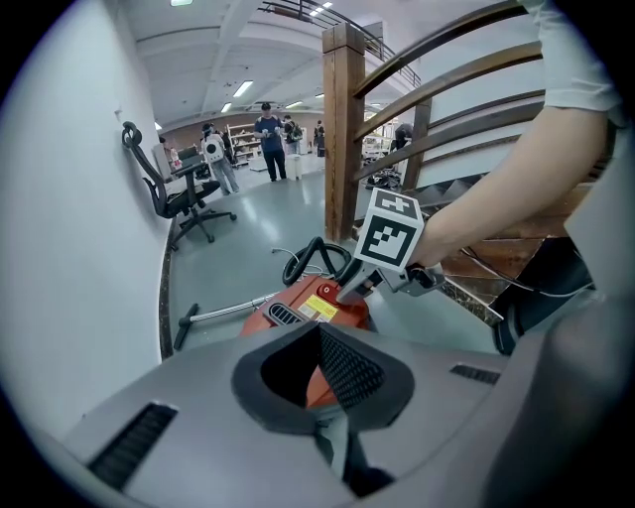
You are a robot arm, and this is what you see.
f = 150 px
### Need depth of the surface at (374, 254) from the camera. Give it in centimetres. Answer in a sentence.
The depth of the surface at (374, 254) is 17.2 centimetres.

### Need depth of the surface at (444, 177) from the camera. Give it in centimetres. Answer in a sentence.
The depth of the surface at (444, 177) is 130.8 centimetres.

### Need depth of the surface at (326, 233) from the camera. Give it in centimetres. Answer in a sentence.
The depth of the surface at (326, 233) is 111.6 centimetres.

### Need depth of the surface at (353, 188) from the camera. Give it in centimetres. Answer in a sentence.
The depth of the surface at (353, 188) is 84.5 centimetres.

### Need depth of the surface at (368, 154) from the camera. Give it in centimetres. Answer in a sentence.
The depth of the surface at (368, 154) is 351.9 centimetres.

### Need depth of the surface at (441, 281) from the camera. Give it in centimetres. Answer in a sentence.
The depth of the surface at (441, 281) is 18.8 centimetres.

